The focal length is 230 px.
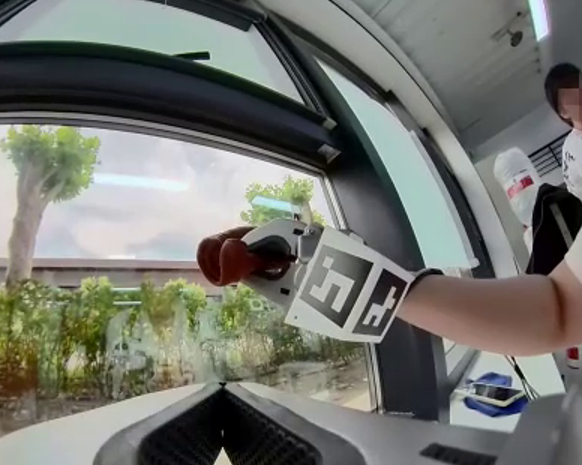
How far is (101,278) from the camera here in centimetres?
22.3

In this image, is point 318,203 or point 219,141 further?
point 318,203

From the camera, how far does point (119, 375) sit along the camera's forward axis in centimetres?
19.2

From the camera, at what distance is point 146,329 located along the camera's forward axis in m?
0.238

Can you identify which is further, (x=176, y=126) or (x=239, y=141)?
(x=239, y=141)

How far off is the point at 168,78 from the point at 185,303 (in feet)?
1.245

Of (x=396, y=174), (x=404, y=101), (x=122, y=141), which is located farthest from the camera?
(x=404, y=101)

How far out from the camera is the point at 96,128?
283 millimetres

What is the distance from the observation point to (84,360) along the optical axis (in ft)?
0.562

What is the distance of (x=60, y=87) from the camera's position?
213 mm

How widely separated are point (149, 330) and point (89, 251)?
0.141m

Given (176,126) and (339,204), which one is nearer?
(176,126)

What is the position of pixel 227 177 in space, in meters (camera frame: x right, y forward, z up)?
(-0.117, 0.421, 0.107)

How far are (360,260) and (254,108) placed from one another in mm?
390

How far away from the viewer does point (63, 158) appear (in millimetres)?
236

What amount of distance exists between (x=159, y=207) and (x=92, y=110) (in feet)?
0.678

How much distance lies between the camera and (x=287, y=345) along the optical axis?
366 mm

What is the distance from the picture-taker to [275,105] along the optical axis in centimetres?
46.8

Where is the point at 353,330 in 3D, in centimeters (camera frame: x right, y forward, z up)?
(4.7, 15.8, -6.8)

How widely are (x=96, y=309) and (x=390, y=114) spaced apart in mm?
2311

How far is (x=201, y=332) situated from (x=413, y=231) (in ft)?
1.525

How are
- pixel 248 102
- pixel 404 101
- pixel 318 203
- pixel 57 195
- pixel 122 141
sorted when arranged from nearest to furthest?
pixel 57 195, pixel 122 141, pixel 248 102, pixel 318 203, pixel 404 101

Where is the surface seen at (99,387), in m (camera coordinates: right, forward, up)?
(-0.224, 0.169, -0.190)
